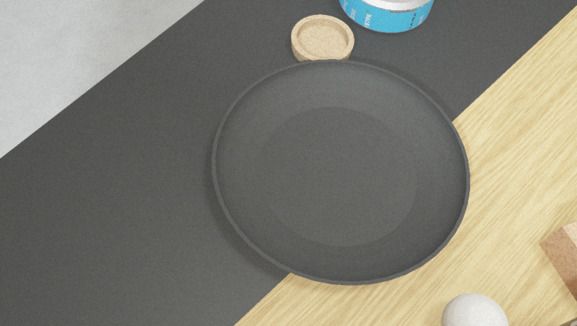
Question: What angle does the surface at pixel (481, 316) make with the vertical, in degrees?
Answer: 82°.

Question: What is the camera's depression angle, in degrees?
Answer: 60°.

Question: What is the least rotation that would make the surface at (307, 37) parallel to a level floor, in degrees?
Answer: 0°.

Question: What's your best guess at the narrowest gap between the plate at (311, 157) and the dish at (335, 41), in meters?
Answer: 0.011m.

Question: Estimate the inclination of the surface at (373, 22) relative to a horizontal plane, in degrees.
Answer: 90°.

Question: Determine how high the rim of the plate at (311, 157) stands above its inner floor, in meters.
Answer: 0.019m.

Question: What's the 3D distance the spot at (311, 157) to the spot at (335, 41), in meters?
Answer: 0.120m.

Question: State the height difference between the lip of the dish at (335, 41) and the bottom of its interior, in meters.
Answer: 0.008m.

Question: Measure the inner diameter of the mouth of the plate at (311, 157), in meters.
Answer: 0.179m.

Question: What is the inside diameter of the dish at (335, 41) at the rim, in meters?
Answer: 0.044m.

